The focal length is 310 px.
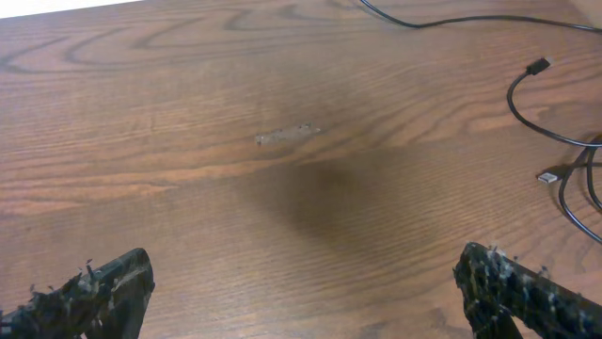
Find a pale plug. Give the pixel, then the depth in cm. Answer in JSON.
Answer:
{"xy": [549, 176], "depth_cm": 35.0}

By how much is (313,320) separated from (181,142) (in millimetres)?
254

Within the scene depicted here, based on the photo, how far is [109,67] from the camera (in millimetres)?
433

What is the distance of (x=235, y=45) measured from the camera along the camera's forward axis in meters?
0.45

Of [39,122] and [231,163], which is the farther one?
[39,122]

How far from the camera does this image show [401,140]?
1.244 ft

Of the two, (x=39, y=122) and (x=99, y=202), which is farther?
(x=39, y=122)

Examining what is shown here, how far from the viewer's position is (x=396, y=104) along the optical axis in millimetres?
404

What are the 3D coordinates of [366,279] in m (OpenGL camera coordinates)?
(0.069, -0.112, -0.307)

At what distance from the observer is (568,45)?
0.45 metres

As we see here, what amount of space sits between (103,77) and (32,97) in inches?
3.71

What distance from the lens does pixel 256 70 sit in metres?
0.43

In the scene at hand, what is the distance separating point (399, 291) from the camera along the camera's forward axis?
30.2 cm

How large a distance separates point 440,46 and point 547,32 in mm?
175

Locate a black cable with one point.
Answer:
(443, 22)

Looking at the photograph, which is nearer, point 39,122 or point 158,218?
point 158,218

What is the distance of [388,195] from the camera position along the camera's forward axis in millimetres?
347

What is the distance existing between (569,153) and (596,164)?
3.0 cm

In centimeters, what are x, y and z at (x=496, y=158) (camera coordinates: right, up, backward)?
(24.1, 1.1, -36.8)
